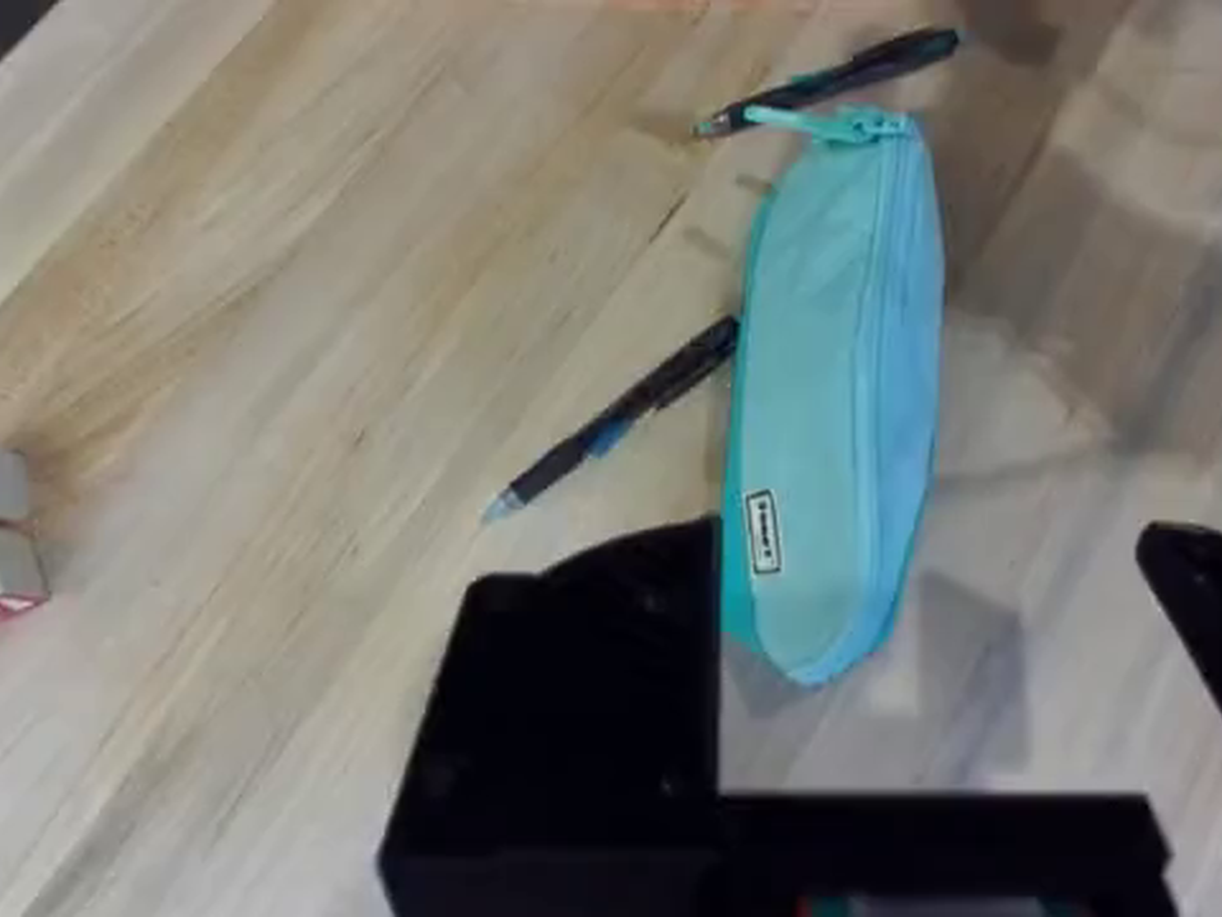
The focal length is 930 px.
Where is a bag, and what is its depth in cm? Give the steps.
Location: (828, 449)
Endpoints: (815, 684), (853, 107)
Span in pixels = sqrt((853 - 815)**2 + (684 - 107)**2) = 578 px
True span ~ 22.6 cm
Depth = focal length * true span / span in pixels = 930 * 22.6 / 578 = 36.4 cm
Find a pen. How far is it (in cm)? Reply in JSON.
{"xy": [698, 357], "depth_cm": 42.2}
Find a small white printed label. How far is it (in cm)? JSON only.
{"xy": [762, 500], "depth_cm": 36.5}
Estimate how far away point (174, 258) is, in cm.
43.1
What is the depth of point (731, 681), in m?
0.396
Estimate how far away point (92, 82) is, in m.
0.451
